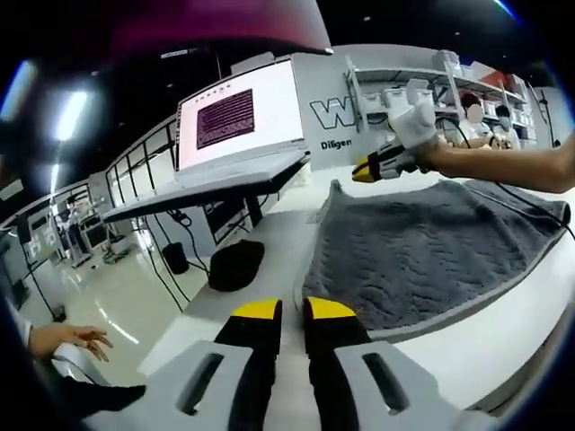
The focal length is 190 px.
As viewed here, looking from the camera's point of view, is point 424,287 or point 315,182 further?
point 315,182

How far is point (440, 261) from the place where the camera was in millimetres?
147

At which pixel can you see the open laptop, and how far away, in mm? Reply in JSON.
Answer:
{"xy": [238, 135], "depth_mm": 381}

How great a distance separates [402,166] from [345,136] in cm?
259.5

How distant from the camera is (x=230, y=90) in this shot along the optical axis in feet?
1.239

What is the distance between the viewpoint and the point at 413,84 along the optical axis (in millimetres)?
1584

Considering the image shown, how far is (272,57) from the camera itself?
2183 millimetres

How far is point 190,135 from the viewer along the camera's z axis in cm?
41.7

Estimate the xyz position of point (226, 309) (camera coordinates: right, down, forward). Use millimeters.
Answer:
(-64, 94, 168)

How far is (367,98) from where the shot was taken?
190.7 cm

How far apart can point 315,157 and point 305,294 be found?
9.002ft

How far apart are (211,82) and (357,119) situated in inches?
106.42

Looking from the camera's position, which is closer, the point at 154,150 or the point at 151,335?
the point at 151,335

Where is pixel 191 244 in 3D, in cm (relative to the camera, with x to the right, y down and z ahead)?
(-114.9, 33.7, 198.9)

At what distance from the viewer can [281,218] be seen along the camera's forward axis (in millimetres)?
403

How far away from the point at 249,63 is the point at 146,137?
11.293ft

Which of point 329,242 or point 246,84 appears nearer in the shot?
point 329,242

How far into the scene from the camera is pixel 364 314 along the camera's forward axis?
0.128 metres

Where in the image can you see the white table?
(502, 336)
